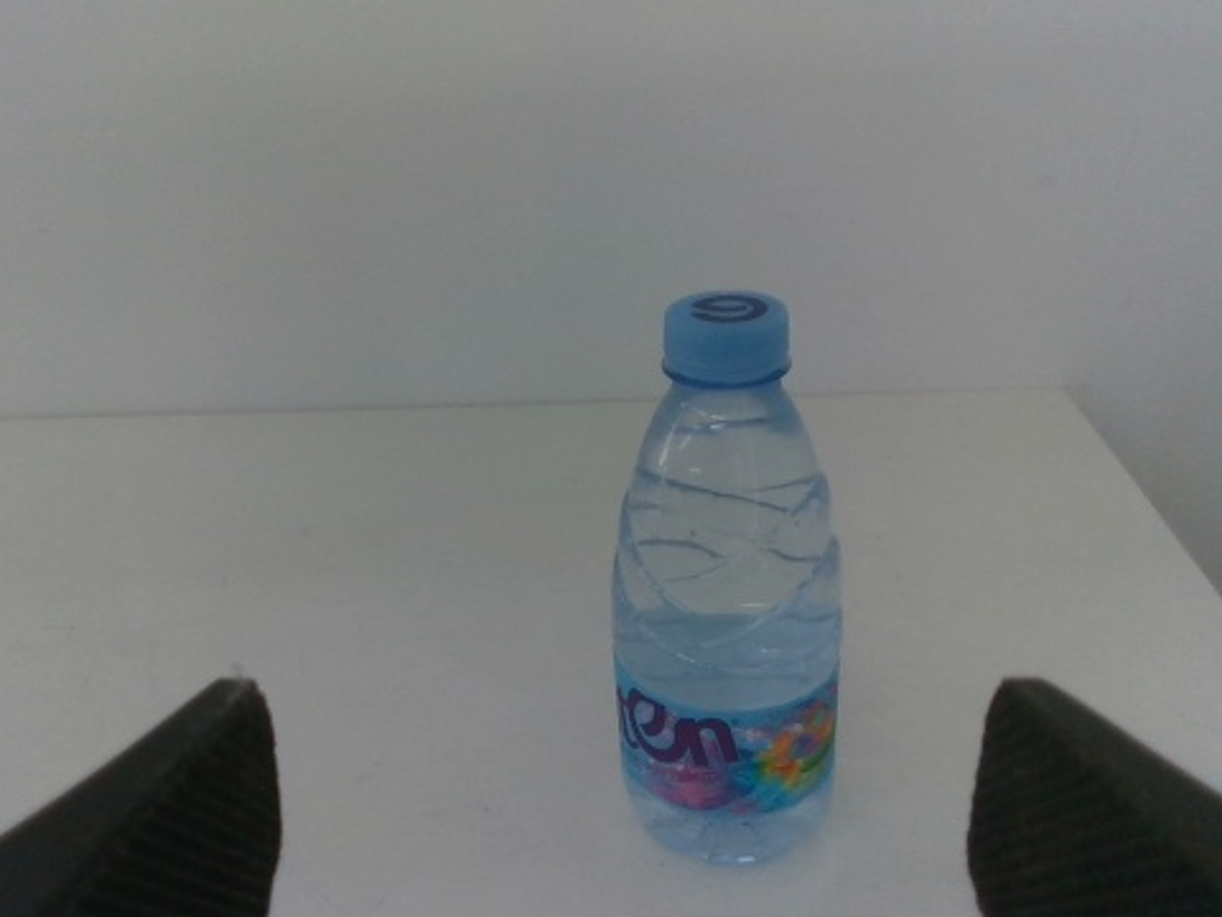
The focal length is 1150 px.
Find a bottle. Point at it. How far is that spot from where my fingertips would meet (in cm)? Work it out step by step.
Where the fingertips would meet: at (620, 775), depth: about 11.9 cm
Bottle: at (726, 551), depth: about 29.8 cm
Ahead = object depth - fingertip depth = 29.8 - 11.9 = 17.9 cm
Right of the fingertips: about 3.9 cm
Down from the fingertips: about -1.0 cm
Total distance = sqrt(ahead^2 + right^2 + down^2) = sqrt(17.9^2 + 3.9^2 + (-1.0)^2) = 18.3 cm
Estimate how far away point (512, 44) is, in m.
0.555
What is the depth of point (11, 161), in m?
0.599
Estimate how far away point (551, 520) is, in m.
0.528
